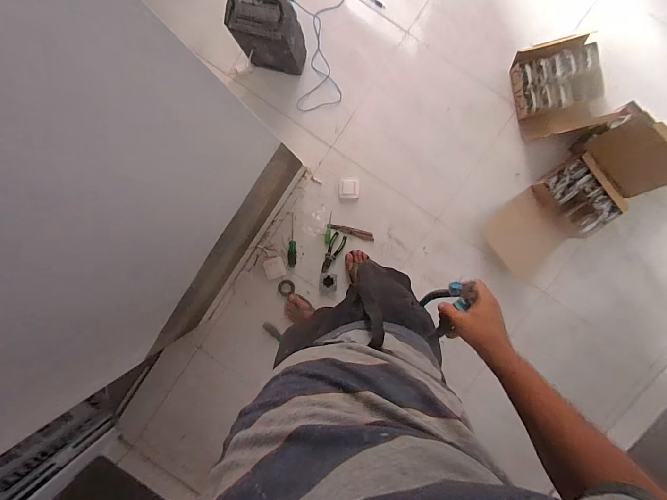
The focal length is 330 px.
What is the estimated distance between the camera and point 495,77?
3.961 feet

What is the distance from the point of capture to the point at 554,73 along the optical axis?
1.120 m

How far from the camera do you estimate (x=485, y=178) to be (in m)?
1.260

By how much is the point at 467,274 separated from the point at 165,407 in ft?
4.432

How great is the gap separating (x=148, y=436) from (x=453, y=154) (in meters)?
1.686

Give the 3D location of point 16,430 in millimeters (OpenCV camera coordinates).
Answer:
(-561, 321, 589)

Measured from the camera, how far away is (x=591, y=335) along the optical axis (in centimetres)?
123.0

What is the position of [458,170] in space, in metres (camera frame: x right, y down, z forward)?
(0.475, -0.305, 1.268)

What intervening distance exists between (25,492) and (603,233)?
2.163 metres

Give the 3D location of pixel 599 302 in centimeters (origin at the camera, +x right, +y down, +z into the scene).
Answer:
(104.4, 20.6, 130.2)

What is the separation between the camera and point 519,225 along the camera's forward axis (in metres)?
1.249

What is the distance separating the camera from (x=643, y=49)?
1095 mm

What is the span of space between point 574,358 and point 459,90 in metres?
1.087

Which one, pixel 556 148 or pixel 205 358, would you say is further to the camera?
pixel 205 358

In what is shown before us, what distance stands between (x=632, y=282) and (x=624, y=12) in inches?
37.24

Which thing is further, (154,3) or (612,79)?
(154,3)

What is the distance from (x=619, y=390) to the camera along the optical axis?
1274mm

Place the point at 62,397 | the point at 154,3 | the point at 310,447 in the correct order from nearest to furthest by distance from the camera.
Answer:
the point at 310,447, the point at 62,397, the point at 154,3

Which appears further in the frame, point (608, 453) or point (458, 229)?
point (458, 229)

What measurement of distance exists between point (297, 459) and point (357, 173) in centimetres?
110.7

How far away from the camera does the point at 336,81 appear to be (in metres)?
1.234

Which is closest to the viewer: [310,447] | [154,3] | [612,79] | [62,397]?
[310,447]

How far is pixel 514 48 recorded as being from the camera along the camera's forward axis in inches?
47.37
